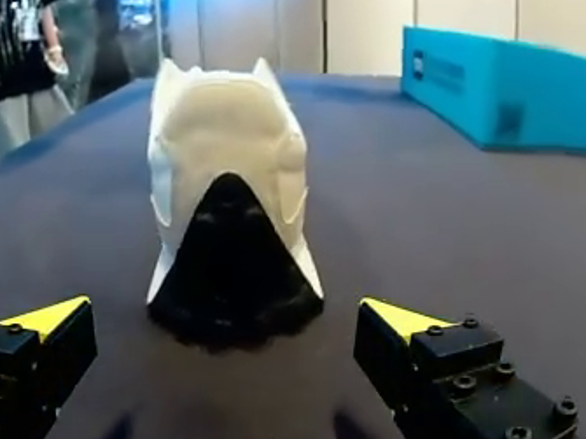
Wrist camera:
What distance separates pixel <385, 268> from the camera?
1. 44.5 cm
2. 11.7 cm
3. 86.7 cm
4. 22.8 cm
4
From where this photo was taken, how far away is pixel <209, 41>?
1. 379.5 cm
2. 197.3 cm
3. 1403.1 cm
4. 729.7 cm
2
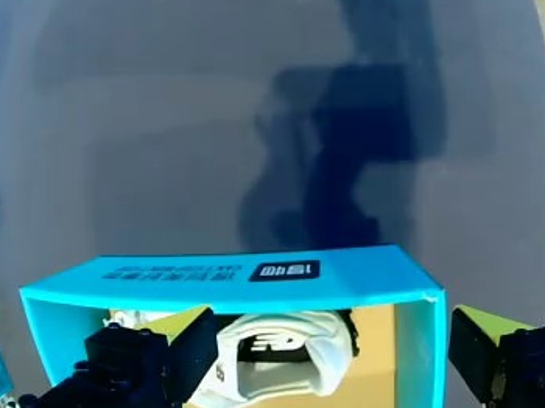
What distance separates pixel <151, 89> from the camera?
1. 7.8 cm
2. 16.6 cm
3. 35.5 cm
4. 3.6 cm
3
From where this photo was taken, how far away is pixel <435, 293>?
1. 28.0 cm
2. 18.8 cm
2
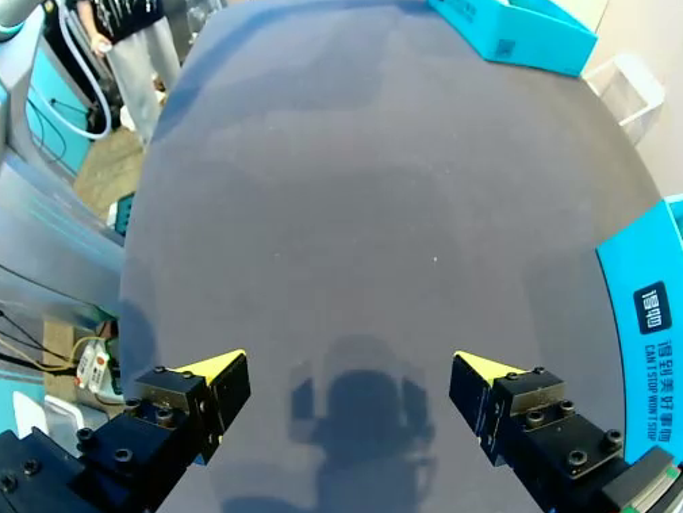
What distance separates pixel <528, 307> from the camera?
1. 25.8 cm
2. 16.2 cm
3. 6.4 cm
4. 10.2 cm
1
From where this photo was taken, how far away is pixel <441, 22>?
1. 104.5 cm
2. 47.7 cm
2
